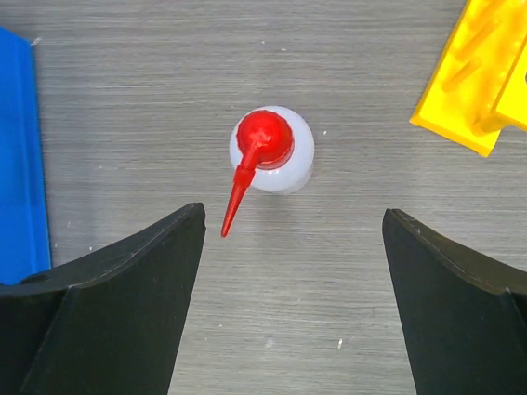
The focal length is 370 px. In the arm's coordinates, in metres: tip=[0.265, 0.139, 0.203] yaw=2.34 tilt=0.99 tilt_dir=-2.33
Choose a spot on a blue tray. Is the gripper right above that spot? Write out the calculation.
Blue tray: pixel (25, 256)
Where the gripper would land: (309, 216)
Gap right in the picture ≈ -0.248 m
Gap up in the picture ≈ -0.037 m
Picture right, in the arm's axes = (cos(yaw), sin(yaw)) = (cos(2.34), sin(2.34)) = (-0.696, 0.718)
Picture up, in the arm's axes = (-sin(yaw), cos(yaw)) = (-0.718, -0.696)
Move = gap right × picture right + gap up × picture up = -0.248 × (-0.696, 0.718) + (-0.037) × (-0.718, -0.696) = (0.199, -0.152) m
Goal = tip + move = (0.265, 0.139) + (0.199, -0.152) = (0.464, -0.013) m
Length of the move = √(0.199² + (-0.152)²) = 0.250 m
Lined up (within 0.02 m)? 0.250 ≥ 0.02, so no
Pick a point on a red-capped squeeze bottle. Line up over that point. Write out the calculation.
Red-capped squeeze bottle: pixel (271, 142)
Where the gripper would land: (309, 216)
Gap right in the picture ≈ -0.015 m
Gap up in the picture ≈ 0.040 m
Picture right, in the arm's axes = (cos(yaw), sin(yaw)) = (cos(2.34), sin(2.34)) = (-0.696, 0.718)
Picture up, in the arm's axes = (-sin(yaw), cos(yaw)) = (-0.718, -0.696)
Move = gap right × picture right + gap up × picture up = -0.015 × (-0.696, 0.718) + 0.040 × (-0.718, -0.696) = (-0.018, -0.039) m
Goal = tip + move = (0.265, 0.139) + (-0.018, -0.039) = (0.247, 0.100) m
Length of the move = √((-0.018)² + (-0.039)²) = 0.043 m
Lined up before moving (within 0.02 m)? 0.043 ≥ 0.02, so no
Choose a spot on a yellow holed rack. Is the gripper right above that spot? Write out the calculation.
Yellow holed rack: pixel (478, 95)
Where the gripper would land: (309, 216)
Gap right in the picture ≈ 0.154 m
Gap up in the picture ≈ 0.111 m
Picture right, in the arm's axes = (cos(yaw), sin(yaw)) = (cos(2.34), sin(2.34)) = (-0.696, 0.718)
Picture up, in the arm's axes = (-sin(yaw), cos(yaw)) = (-0.718, -0.696)
Move = gap right × picture right + gap up × picture up = 0.154 × (-0.696, 0.718) + 0.111 × (-0.718, -0.696) = (-0.187, 0.033) m
Goal = tip + move = (0.265, 0.139) + (-0.187, 0.033) = (0.078, 0.172) m
Length of the move = √((-0.187)² + 0.033²) = 0.190 m
Lined up (within 0.02 m)? 0.190 ≥ 0.02, so no
